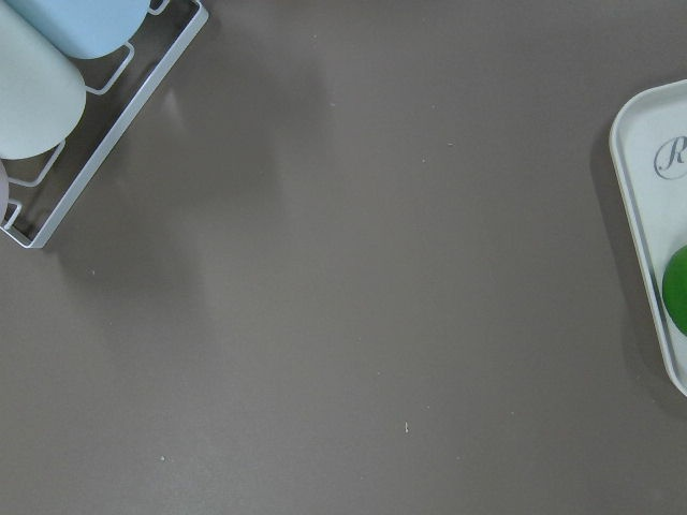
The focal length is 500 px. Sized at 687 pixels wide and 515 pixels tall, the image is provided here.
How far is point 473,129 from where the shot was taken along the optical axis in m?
0.357

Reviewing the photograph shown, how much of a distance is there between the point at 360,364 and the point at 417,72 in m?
0.216

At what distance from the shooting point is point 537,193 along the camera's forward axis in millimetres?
354

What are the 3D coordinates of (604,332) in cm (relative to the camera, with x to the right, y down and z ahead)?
(18.3, 5.0, 35.0)

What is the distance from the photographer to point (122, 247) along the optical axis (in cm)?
38.4

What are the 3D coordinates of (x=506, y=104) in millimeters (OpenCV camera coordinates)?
(115, -111, 355)

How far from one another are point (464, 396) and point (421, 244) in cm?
11.4

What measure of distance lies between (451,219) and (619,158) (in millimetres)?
119

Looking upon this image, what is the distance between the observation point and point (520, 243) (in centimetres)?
35.5

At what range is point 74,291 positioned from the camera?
0.389 m

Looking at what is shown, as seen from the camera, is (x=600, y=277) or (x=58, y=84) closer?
(x=58, y=84)

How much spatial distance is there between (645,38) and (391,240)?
0.225 m

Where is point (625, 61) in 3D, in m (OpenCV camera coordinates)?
(0.196, -0.139, 0.347)

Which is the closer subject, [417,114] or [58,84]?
[58,84]

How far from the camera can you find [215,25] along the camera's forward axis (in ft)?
1.231

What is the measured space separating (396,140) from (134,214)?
0.677 ft

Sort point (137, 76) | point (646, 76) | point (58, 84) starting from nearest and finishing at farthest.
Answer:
point (58, 84) < point (646, 76) < point (137, 76)

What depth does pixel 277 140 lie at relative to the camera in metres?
0.371

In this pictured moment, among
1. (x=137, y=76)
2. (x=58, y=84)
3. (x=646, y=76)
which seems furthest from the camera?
(x=137, y=76)

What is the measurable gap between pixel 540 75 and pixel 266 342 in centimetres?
27.6

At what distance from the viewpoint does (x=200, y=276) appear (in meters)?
0.378

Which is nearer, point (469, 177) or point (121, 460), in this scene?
point (469, 177)

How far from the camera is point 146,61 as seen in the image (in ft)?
1.239
